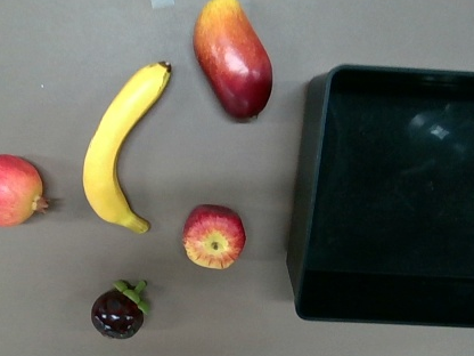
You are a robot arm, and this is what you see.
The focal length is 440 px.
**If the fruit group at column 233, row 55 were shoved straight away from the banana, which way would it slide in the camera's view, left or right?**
right

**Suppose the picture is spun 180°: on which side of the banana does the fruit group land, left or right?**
left

